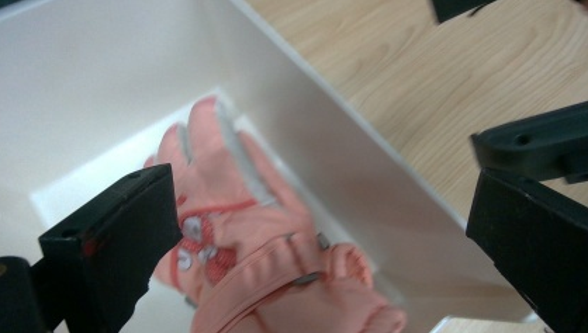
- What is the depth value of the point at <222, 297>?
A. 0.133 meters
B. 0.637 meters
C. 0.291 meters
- A.
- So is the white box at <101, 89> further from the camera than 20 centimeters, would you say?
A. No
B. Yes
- B.
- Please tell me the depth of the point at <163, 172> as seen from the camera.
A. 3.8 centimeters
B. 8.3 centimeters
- B.
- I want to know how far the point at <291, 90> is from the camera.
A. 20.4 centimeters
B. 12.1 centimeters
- A.
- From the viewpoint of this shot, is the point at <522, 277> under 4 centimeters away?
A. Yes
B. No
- B.
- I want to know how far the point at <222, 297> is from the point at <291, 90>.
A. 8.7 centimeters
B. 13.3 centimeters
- B.
